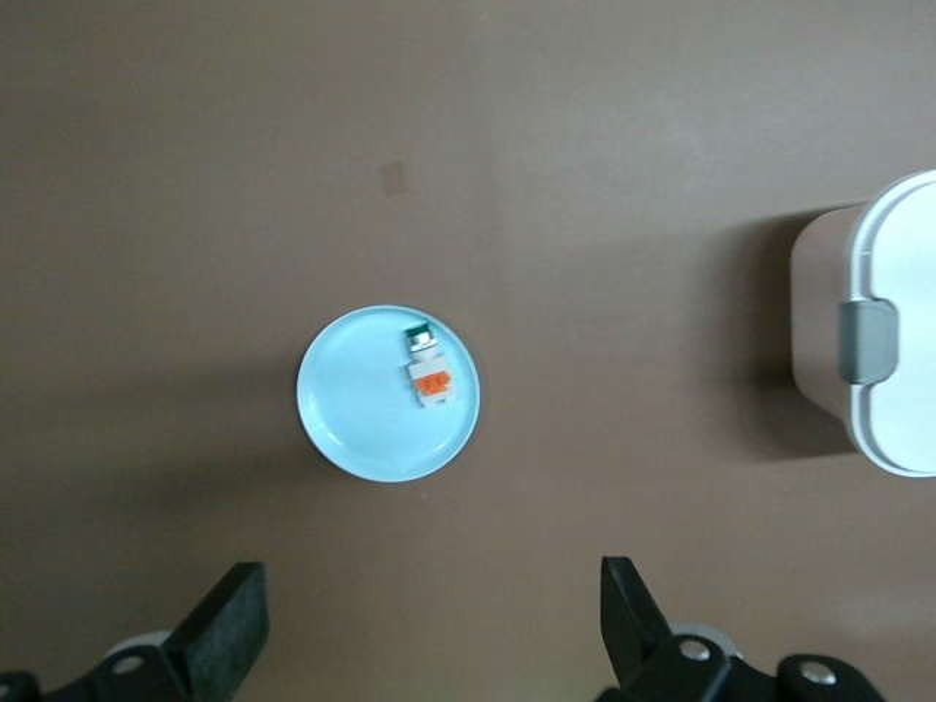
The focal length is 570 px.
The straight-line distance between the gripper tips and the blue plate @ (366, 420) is 43.9 cm.
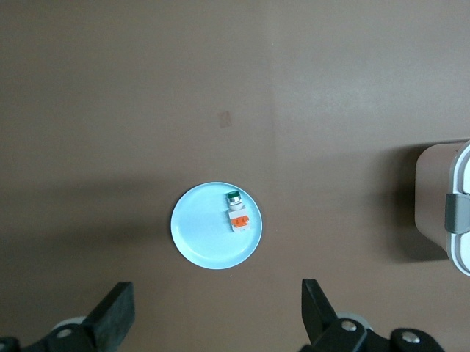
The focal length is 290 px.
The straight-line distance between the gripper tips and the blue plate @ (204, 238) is 43.6 cm.
